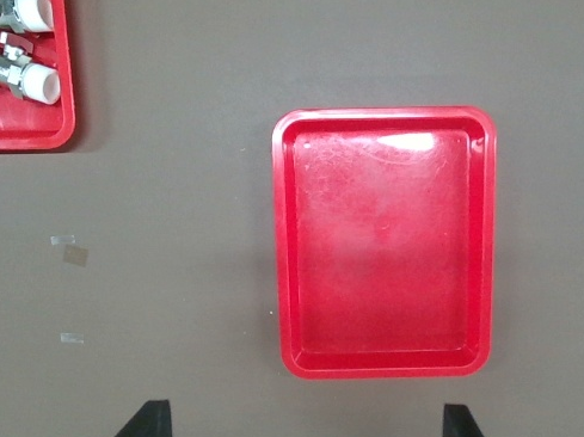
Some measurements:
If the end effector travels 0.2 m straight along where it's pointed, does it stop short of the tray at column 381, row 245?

Yes.

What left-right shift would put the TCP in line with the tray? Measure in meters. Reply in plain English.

Something like 0.065 m right.

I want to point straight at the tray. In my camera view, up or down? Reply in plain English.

Direction: up.

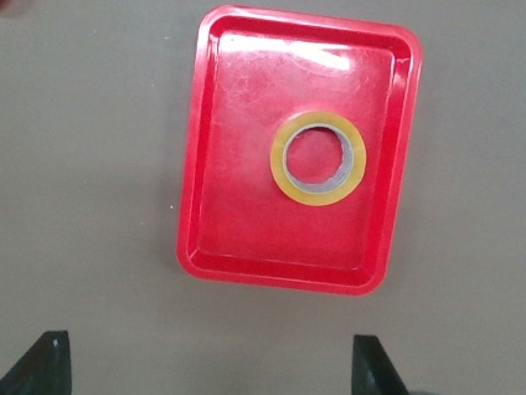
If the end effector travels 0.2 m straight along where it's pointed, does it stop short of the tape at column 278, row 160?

Yes.

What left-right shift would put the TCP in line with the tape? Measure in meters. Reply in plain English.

Something like 0.051 m right.

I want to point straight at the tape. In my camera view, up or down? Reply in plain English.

Direction: up.

